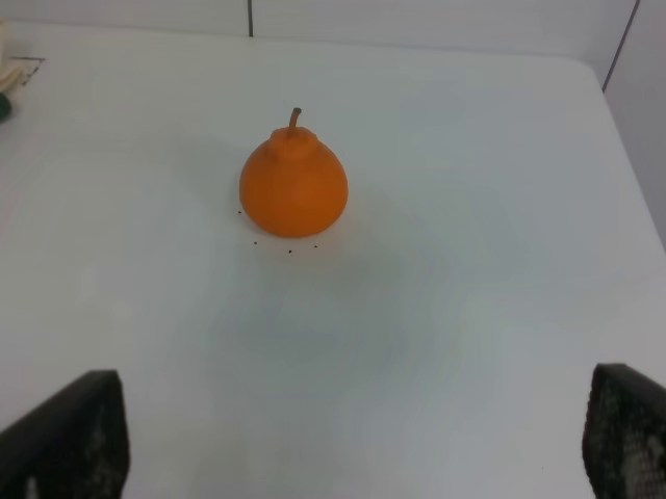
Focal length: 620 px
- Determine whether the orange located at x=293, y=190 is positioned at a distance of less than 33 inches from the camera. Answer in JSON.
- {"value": true}
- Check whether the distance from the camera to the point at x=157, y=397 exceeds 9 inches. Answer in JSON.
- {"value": true}
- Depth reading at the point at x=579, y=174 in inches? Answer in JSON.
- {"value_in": 21}
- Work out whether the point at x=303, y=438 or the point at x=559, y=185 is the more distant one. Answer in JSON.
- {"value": "point at x=559, y=185"}
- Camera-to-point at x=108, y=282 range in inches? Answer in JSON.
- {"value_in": 18}
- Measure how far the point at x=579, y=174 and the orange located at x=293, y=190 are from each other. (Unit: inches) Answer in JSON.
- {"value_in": 10}
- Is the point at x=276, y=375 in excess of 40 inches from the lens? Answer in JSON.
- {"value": false}
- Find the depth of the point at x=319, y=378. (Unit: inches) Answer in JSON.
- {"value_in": 16}
